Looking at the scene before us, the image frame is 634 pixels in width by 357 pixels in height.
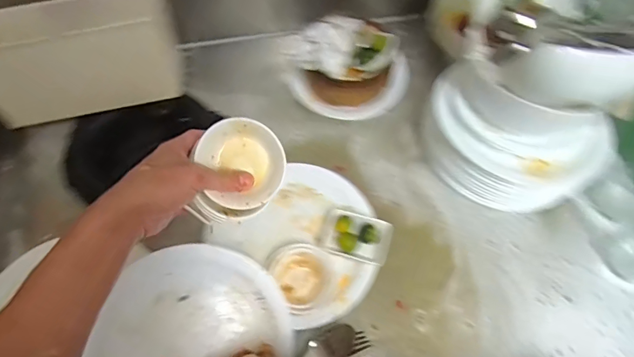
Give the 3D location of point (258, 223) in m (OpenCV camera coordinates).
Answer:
(-0.079, 0.061, 0.569)

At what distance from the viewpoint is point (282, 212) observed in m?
0.580

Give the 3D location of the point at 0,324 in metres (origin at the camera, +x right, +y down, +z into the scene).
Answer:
(-0.217, 0.100, 0.288)

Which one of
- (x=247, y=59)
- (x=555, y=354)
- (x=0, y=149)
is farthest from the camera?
(x=247, y=59)

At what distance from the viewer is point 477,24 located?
525mm

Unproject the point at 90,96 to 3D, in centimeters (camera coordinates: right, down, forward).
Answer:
(-33.4, -12.1, 62.0)

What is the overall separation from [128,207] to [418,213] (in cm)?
38.7

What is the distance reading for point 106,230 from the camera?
33.7cm

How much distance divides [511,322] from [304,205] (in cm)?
30.8

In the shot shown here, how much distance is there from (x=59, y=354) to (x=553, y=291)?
563 mm

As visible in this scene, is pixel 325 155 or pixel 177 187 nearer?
pixel 177 187

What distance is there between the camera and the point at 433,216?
0.592 metres

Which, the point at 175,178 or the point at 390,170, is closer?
the point at 175,178

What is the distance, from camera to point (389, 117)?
675mm

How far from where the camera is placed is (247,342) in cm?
49.5

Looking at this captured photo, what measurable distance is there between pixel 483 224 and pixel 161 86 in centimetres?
53.8

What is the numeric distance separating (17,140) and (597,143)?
814 mm

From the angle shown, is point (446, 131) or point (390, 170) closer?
point (446, 131)

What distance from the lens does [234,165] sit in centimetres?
42.5

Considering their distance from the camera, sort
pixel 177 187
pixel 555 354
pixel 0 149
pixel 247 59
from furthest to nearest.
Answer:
1. pixel 247 59
2. pixel 0 149
3. pixel 555 354
4. pixel 177 187

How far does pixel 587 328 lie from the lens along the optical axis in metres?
0.534

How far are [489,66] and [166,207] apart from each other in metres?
0.393

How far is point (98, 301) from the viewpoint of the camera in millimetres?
335
